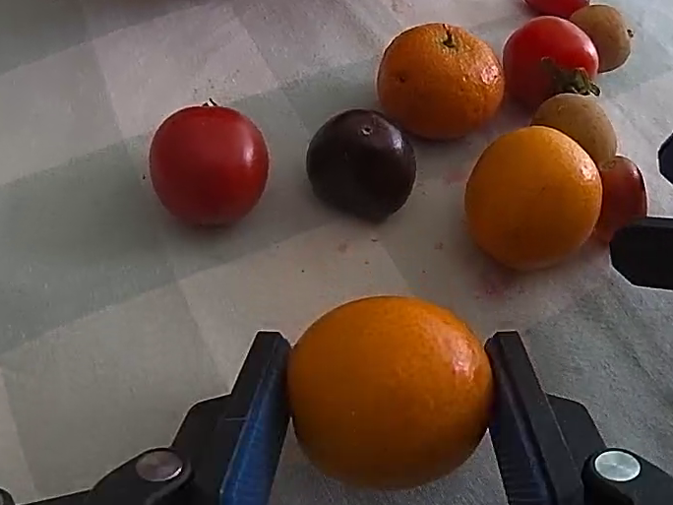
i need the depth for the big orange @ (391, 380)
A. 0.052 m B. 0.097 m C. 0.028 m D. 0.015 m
B
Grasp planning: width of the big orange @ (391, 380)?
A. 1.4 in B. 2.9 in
A
